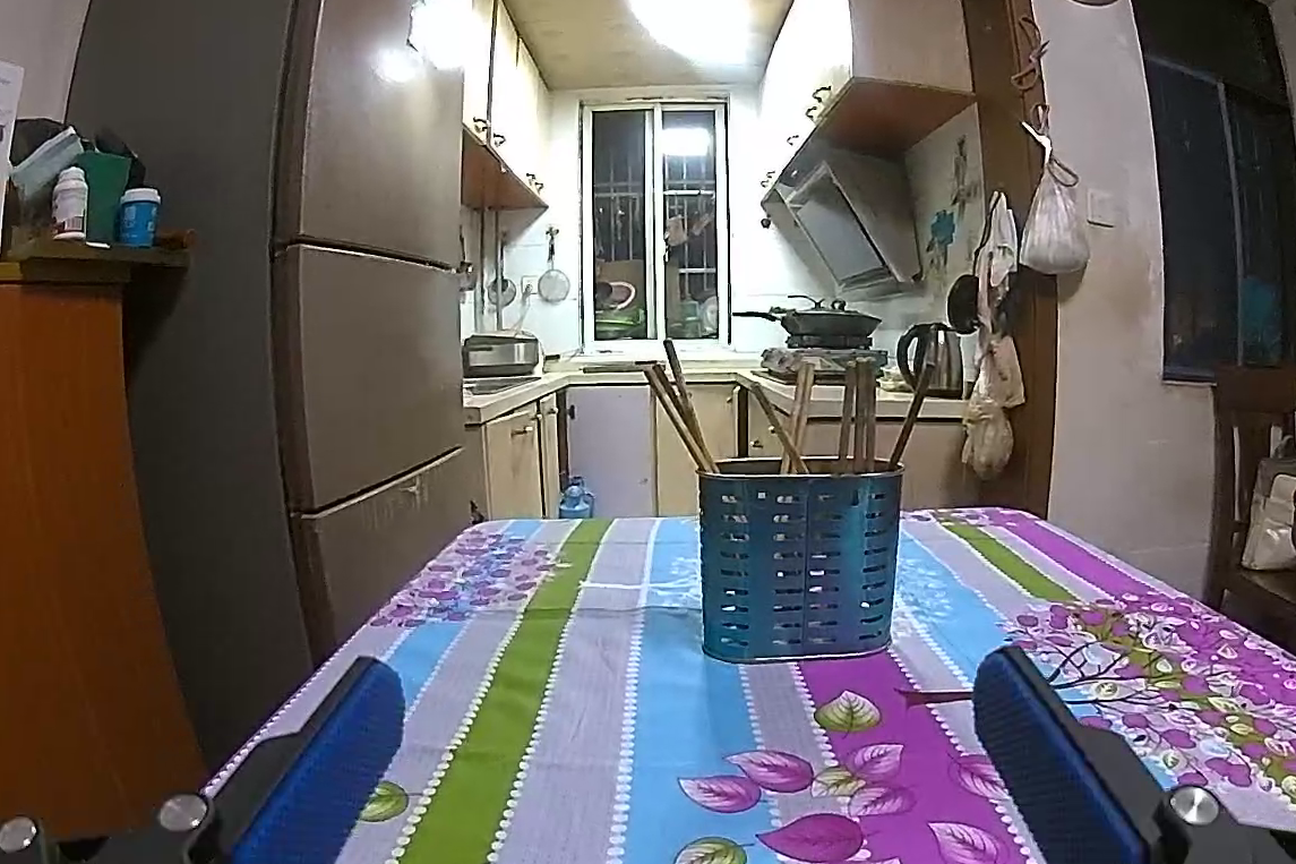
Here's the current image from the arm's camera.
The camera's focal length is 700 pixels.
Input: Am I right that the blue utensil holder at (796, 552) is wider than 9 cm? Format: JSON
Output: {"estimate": true}
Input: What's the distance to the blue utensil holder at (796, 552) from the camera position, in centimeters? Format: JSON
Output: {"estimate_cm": 49.0}
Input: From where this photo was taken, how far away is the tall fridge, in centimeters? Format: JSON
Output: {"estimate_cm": 77.3}
